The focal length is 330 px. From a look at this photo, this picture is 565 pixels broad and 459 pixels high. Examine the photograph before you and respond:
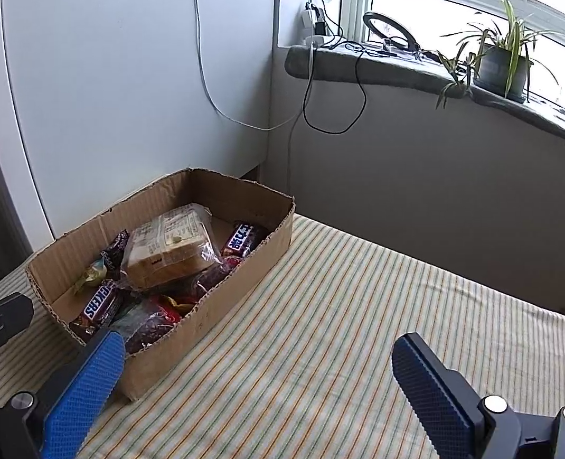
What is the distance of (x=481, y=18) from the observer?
959 millimetres

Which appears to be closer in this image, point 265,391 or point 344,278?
point 265,391

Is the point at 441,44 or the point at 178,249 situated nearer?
the point at 178,249

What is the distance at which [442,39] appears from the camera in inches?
43.12

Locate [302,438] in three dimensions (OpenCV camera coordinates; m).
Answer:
(0.018, 0.157, 0.209)

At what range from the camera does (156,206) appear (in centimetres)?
38.7

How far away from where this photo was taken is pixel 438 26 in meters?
1.076

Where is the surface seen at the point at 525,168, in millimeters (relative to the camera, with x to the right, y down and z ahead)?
(541, -139, 565)

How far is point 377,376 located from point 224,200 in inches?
10.92

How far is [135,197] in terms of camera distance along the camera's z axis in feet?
1.164

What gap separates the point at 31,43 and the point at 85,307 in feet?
1.017

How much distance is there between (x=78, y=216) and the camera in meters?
0.407

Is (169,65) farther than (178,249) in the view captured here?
Yes

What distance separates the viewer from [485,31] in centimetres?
49.1

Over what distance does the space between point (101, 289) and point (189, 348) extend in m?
0.105

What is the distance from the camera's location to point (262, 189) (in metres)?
0.379

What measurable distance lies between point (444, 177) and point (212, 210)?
536 millimetres

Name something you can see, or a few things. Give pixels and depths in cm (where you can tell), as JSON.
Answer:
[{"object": "striped cloth", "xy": [333, 356], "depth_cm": 27.5}, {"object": "potted plant", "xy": [500, 61], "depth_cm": 50.5}, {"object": "windowsill", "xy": [439, 71]}, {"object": "wrapped bread pack", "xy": [170, 251], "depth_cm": 27.7}, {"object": "white cabinet", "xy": [128, 82], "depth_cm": 40.5}]
